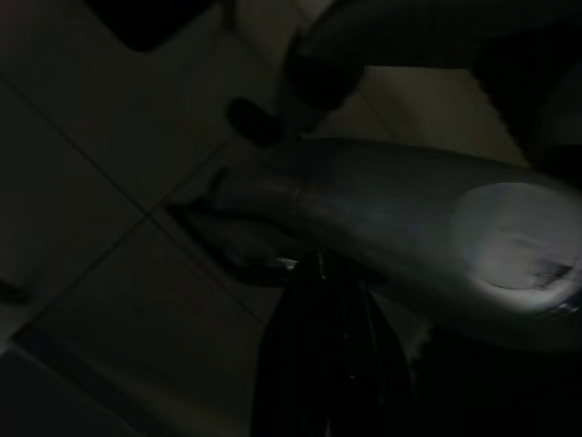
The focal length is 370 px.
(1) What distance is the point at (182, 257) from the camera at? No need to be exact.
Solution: 69 cm.
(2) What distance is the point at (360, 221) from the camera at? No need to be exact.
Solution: 19 cm.
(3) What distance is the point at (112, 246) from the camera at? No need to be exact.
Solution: 68 cm.
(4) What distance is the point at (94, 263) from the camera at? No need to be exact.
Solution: 65 cm.
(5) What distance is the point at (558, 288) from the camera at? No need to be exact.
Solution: 14 cm.
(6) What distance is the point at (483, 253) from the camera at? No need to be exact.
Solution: 15 cm.
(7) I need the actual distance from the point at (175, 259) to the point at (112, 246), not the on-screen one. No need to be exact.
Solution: 12 cm.
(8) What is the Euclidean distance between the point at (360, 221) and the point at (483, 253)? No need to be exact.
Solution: 6 cm.
